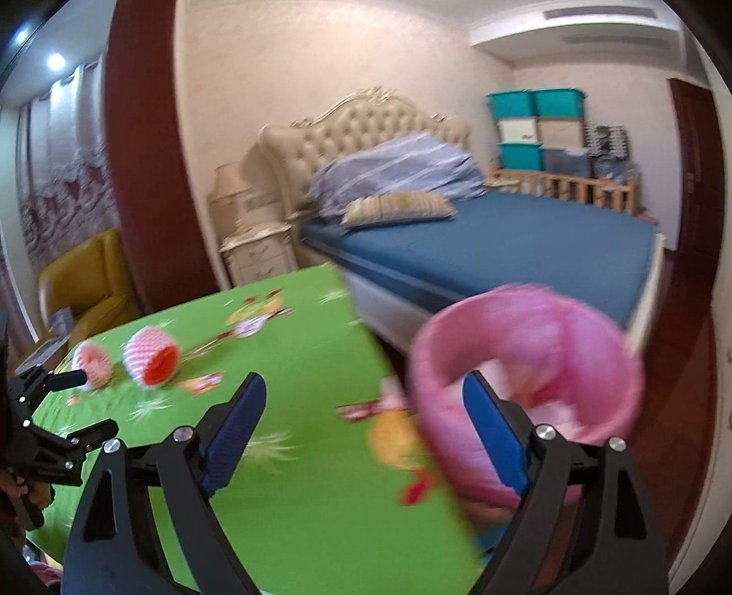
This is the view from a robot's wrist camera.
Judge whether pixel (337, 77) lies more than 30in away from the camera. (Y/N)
Y.
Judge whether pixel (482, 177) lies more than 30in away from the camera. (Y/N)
Y.
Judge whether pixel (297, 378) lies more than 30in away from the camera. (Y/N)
N.
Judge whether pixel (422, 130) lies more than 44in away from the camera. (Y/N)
Y.
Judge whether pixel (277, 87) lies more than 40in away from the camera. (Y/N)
Y.
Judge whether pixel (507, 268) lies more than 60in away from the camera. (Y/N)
N.
